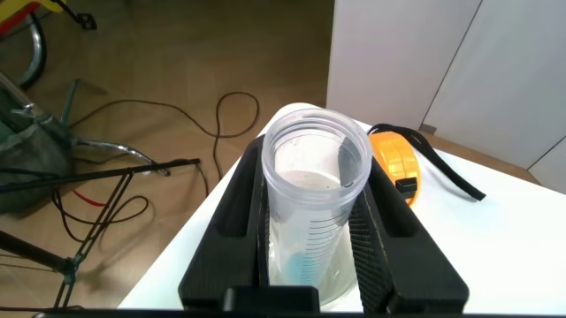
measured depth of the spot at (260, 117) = 134.6 centimetres
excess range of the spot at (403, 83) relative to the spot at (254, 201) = 86.6 centimetres
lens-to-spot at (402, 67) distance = 90.7 centimetres
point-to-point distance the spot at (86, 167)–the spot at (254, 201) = 142.0 centimetres
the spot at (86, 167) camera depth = 124.1 centimetres
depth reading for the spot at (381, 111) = 106.3 centimetres
